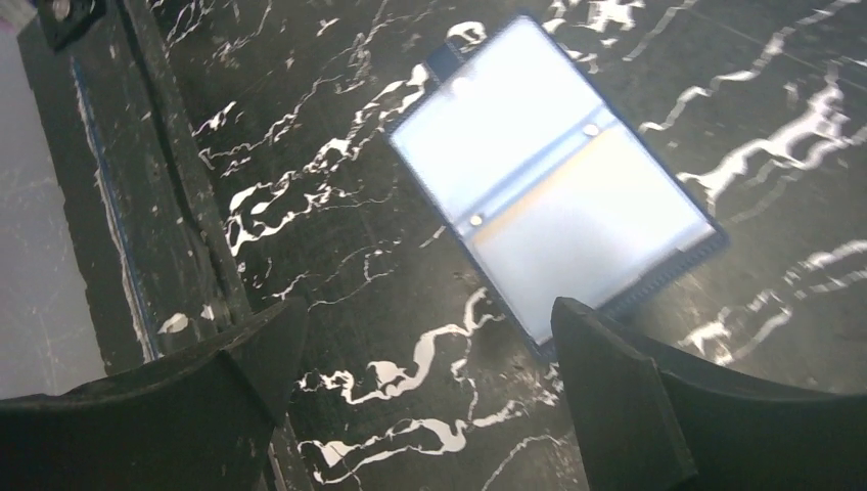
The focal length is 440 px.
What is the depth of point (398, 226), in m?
0.259
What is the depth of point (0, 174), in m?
0.419
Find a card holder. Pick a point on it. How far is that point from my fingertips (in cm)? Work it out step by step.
Where the fingertips would meet: pixel (428, 307), depth ≈ 14.9 cm
Card holder: pixel (576, 220), depth ≈ 21.1 cm
Ahead = object depth - fingertip depth = 21.1 - 14.9 = 6.2 cm
Right of the fingertips ≈ 6.9 cm
Down from the fingertips ≈ -3.3 cm
Straight-line distance = sqrt(ahead^2 + right^2 + down^2) = sqrt(6.2^2 + 6.9^2 + (-3.3)^2) = 9.8 cm
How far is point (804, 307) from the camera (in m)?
0.185
